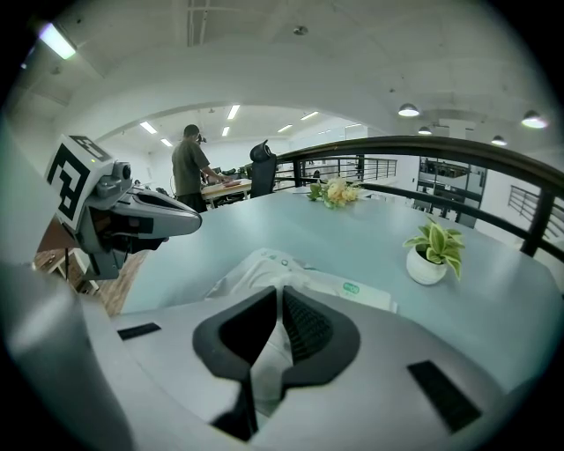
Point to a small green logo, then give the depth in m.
(352, 288), 0.118m
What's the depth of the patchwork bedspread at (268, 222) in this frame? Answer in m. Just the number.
no patchwork bedspread visible
